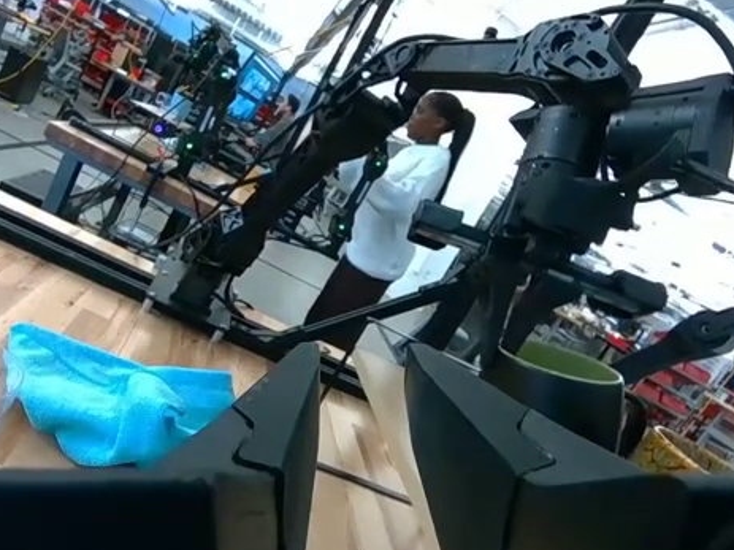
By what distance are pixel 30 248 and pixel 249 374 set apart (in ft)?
1.148

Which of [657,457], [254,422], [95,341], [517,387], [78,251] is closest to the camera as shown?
[254,422]

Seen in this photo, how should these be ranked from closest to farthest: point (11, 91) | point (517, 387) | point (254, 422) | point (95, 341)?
1. point (254, 422)
2. point (517, 387)
3. point (95, 341)
4. point (11, 91)

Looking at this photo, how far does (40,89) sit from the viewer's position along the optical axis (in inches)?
178.64

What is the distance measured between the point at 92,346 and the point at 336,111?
373 mm

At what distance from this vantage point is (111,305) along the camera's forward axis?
2.172 ft

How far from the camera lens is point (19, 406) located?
1.333 feet

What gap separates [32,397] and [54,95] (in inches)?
206.99

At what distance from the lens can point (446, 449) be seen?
8.0 cm

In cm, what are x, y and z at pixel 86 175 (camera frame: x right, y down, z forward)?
(-110.9, -39.5, 193.6)

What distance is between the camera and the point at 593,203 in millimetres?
411

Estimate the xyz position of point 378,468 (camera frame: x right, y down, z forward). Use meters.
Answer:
(0.013, 0.248, 0.658)

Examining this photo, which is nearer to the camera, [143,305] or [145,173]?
[143,305]

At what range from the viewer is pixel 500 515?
0.062 m

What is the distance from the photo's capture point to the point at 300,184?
65.5 centimetres

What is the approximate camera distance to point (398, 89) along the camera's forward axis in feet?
1.876

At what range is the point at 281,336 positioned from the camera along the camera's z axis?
78.8 cm

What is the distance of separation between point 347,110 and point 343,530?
44.2cm

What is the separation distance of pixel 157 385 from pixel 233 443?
0.420 metres

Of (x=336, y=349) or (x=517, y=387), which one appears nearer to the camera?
(x=517, y=387)

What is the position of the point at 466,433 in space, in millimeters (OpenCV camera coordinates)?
(13, 22, 71)

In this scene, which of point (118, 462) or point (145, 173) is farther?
point (145, 173)

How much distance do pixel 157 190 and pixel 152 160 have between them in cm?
18.6
